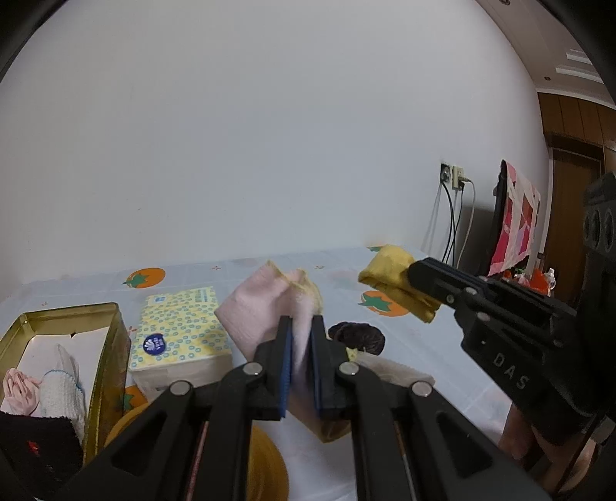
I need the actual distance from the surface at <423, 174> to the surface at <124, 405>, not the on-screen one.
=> 85.3 centimetres
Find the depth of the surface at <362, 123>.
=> 50.8 centimetres
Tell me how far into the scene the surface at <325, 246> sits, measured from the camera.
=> 59.2 centimetres
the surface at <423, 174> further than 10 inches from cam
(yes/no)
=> yes
